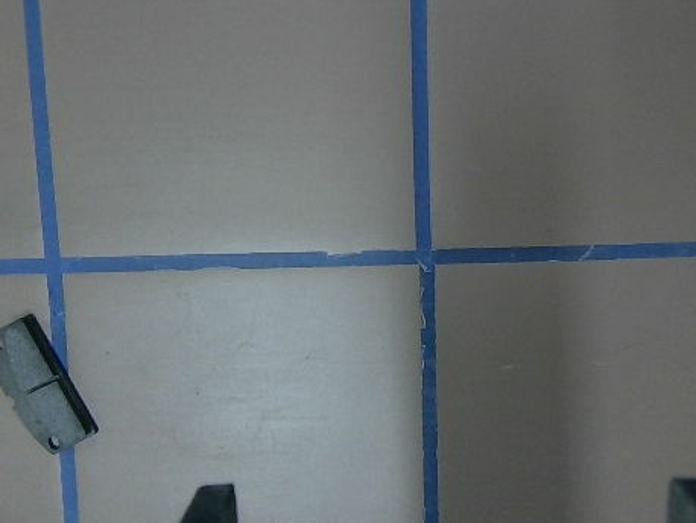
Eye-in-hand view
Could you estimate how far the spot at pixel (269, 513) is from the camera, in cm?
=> about 48.1 centimetres
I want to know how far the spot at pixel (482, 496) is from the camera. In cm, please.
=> about 47.0 centimetres
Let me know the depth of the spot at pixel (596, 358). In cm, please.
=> about 45.3 centimetres
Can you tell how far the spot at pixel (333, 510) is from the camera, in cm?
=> about 47.8 centimetres
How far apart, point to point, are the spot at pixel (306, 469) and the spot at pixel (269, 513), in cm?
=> about 4.0 centimetres
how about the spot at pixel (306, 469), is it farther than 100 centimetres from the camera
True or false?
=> false
